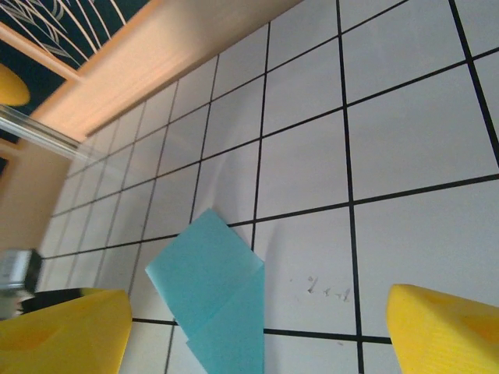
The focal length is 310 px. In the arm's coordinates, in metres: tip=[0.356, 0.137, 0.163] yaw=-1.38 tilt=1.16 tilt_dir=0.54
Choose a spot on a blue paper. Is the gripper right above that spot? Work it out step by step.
Blue paper: pixel (208, 276)
Where the gripper would land: (401, 345)
Error right in the picture ≈ -0.166 m
Error up in the picture ≈ 0.074 m
Picture right, in the arm's axes = (cos(yaw), sin(yaw)) = (cos(-1.38), sin(-1.38)) = (0.190, -0.982)
Picture up, in the arm's axes = (-sin(yaw), cos(yaw)) = (0.982, 0.190)
Move = error right * picture right + error up * picture up = -0.166 * (0.190, -0.982) + 0.074 * (0.982, 0.190) = (0.041, 0.177) m
Target = tip + move = (0.356, 0.137) + (0.041, 0.177) = (0.397, 0.314) m
Distance to move = sqrt(0.041^2 + 0.177^2) = 0.182 m
Lined up (within 0.02 m)? 0.182 >= 0.02, so no
